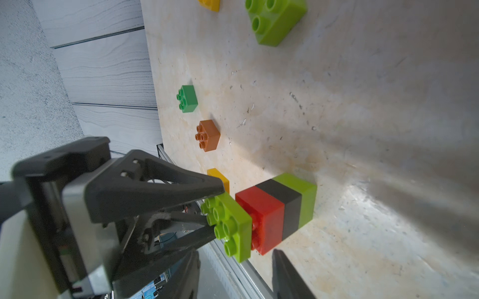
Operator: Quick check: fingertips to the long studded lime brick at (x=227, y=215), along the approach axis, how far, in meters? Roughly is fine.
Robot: 0.02 m.
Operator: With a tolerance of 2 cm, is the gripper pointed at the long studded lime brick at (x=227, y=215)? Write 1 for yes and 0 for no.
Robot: 1
